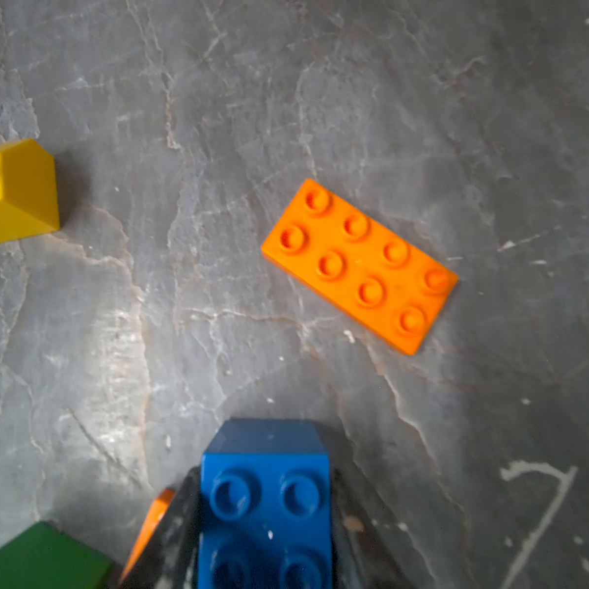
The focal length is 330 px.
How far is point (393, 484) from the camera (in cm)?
11.4
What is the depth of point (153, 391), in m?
0.122
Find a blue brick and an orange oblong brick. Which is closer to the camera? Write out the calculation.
Blue brick: pixel (266, 463), depth ≈ 8.1 cm
Orange oblong brick: pixel (361, 266), depth ≈ 11.5 cm
Compare the depths: 8.1 < 11.5
Answer: blue brick
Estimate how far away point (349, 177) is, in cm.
13.0
